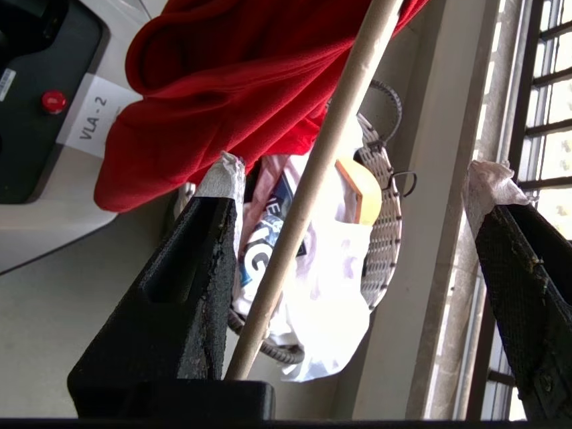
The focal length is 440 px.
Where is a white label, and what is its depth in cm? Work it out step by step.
Pixel: (103, 98)
Opposite edges: (84, 151), (114, 83)
Apparent size = sqrt((114 - 84)^2 + (151 - 83)^2) = 74 px
Physical size ≈ 10.0 cm
Distance from the camera = focal length * physical size / apparent size = 440 * 10.0 / 74 = 59.5 cm
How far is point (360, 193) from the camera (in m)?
0.683
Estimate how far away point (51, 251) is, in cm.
53.6
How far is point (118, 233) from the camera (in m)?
0.794
